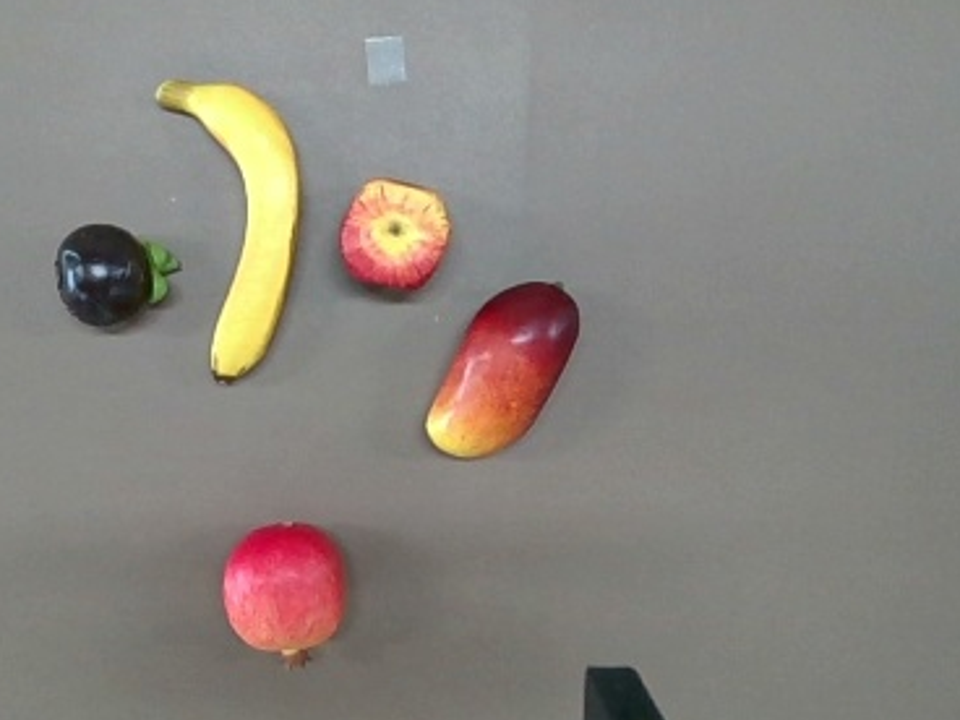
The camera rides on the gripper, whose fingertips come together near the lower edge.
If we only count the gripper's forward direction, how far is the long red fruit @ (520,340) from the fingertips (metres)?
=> approximately 0.437 metres
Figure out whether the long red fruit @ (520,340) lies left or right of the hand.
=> right
